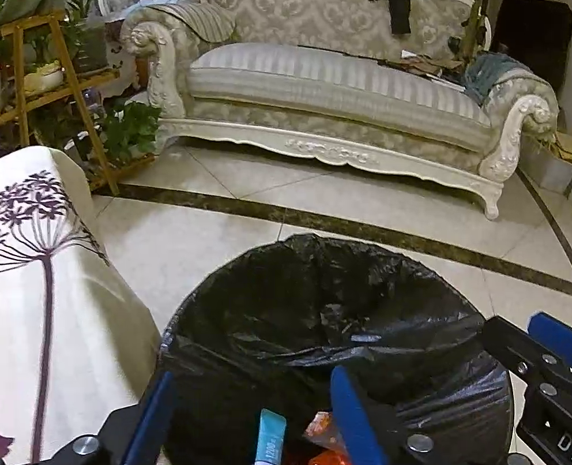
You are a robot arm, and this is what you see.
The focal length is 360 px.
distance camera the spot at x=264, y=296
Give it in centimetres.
32.0 centimetres

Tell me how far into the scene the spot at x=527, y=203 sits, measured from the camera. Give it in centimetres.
171.0 centimetres

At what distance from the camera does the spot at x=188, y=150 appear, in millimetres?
1590 millimetres

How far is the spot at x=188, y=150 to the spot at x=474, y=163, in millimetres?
1280 millimetres

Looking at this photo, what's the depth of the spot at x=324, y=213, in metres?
1.311 metres

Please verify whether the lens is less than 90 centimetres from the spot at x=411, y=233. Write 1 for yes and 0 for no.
0

